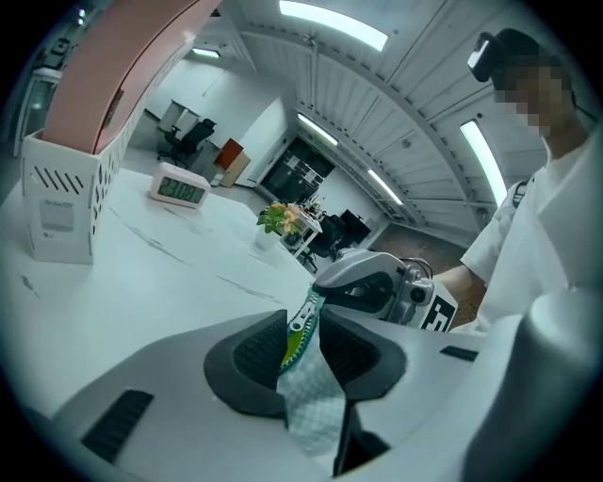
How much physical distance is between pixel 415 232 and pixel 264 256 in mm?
4238

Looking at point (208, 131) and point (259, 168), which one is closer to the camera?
point (208, 131)

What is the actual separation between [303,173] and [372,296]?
4.558 metres

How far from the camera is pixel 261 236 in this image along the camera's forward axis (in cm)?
40.1

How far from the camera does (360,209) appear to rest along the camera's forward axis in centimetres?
416.9

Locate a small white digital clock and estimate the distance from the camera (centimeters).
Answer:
[179,189], 25.4 centimeters

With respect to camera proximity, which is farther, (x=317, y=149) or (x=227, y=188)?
(x=317, y=149)

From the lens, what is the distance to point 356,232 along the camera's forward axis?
3.983m

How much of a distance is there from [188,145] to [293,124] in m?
2.847

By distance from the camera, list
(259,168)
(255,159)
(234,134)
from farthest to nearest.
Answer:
(259,168) → (255,159) → (234,134)

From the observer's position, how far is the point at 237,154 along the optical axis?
2490 millimetres

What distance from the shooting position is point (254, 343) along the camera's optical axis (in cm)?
6.8

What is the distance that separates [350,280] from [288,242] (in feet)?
8.883

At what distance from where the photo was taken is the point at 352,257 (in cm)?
14.0

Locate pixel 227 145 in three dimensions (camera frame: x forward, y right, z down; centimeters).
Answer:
(240.4, -154.3, -197.4)

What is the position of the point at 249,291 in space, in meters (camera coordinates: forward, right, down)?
(0.251, -0.101, 0.095)

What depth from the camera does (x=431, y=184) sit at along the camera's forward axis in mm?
2138

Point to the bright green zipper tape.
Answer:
(295,346)

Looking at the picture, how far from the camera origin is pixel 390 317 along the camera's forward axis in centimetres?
14.7
